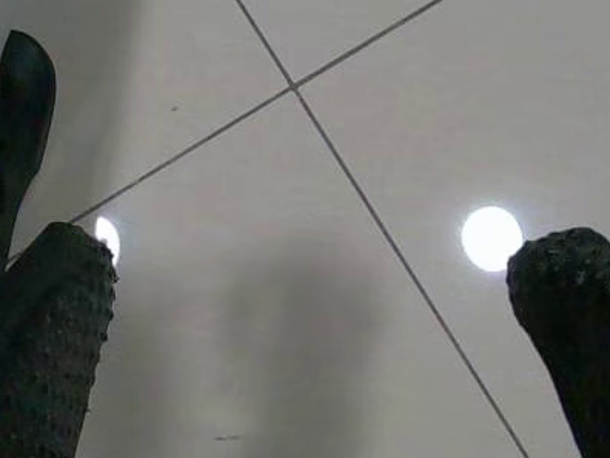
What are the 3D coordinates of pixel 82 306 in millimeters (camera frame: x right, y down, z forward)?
(-31, 11, 84)

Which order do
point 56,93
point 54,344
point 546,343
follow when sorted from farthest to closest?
1. point 56,93
2. point 546,343
3. point 54,344

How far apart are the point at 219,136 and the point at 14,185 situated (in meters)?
0.17

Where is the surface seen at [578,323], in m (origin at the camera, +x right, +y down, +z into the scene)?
(0.036, 0.013, 0.086)

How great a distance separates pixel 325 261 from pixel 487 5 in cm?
28.0

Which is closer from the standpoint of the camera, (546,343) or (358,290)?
(546,343)

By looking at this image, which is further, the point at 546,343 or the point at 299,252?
the point at 299,252

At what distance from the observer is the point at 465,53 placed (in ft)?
1.89

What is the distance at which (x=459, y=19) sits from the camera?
577 mm

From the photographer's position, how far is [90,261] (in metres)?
0.09

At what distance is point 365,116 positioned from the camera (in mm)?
559

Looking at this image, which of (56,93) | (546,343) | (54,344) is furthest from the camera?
(56,93)

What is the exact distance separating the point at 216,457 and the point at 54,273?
1.564ft

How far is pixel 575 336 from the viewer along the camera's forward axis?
88 millimetres

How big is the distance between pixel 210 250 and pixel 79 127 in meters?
0.15

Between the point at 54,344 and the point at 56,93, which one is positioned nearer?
the point at 54,344

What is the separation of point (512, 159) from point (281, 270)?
23.5 cm

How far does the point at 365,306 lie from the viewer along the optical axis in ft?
1.82

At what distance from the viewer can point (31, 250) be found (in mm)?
87

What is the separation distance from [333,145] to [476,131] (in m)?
0.13

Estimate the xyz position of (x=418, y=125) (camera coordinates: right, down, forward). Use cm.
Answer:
(10.0, -9.2, 56.7)

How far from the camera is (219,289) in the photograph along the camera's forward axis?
0.53 m

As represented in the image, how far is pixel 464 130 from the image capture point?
574mm
